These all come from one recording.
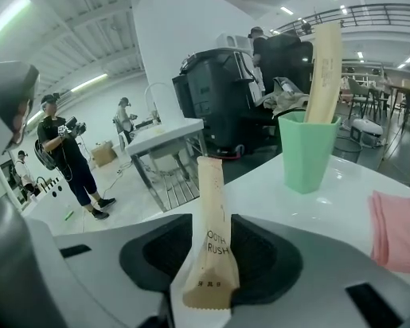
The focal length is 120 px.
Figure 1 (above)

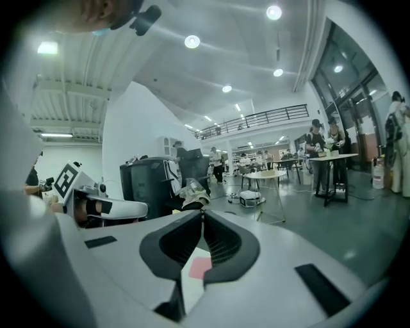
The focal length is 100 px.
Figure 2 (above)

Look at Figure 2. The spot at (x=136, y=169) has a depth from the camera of 4.2 feet.
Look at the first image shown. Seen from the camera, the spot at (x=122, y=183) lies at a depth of 7.3 feet.
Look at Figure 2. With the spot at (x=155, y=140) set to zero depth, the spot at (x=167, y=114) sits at 2.3 feet.
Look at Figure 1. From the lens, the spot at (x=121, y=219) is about 4.6 feet away.
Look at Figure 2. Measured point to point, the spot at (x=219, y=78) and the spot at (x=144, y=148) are 18.6 feet apart.
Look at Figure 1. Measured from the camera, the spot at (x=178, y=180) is 6.0 feet away.
